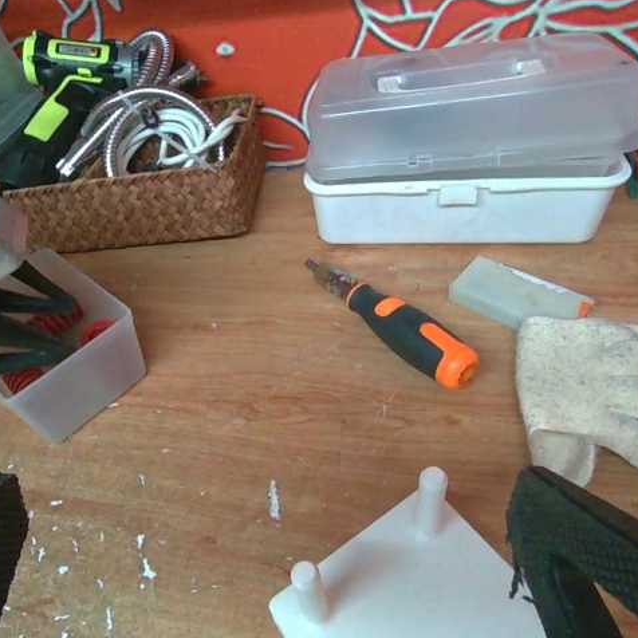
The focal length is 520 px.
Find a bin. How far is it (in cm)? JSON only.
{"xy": [85, 377], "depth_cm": 38.2}
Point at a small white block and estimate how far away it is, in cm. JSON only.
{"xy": [519, 294], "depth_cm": 41.2}
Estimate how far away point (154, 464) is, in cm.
37.6
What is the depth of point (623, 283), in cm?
42.7
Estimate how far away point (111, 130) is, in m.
0.526
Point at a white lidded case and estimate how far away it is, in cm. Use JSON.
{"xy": [467, 129], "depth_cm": 41.5}
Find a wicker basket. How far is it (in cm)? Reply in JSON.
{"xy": [138, 196], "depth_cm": 51.2}
